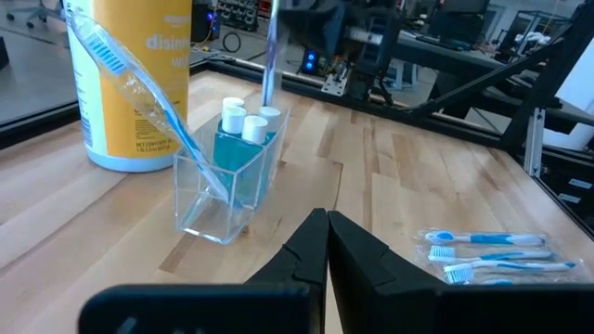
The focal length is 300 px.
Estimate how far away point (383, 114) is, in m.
0.69
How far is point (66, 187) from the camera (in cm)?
28.8
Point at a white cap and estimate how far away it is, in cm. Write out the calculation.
Location: (254, 124)
Opposite edges: (252, 142), (257, 116)
Apparent size = √((257 − 252)² + (142 − 116)²) = 26 px
True size ≈ 2.5 cm
Depth = focal length × true size ÷ apparent size = 300 × 2.5 ÷ 26 = 28.8 cm
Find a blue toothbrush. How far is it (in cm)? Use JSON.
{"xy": [121, 68], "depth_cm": 21.1}
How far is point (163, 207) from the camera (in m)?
0.29
